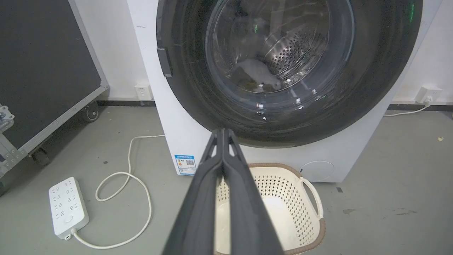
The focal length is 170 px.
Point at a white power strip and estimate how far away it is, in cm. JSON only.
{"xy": [68, 209], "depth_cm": 57.6}
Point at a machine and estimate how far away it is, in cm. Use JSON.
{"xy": [282, 70], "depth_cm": 43.6}
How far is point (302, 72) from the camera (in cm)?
42.8
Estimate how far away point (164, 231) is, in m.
0.534
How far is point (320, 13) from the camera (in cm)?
34.5
